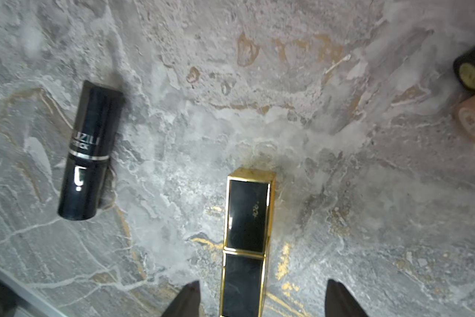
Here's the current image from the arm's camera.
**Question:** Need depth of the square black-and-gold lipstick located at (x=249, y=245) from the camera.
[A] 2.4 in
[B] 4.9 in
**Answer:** B

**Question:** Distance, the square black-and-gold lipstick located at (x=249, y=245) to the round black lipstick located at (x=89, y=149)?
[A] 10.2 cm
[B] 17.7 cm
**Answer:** A

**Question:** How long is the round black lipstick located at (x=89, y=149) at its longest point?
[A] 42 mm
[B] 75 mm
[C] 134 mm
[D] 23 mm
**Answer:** B

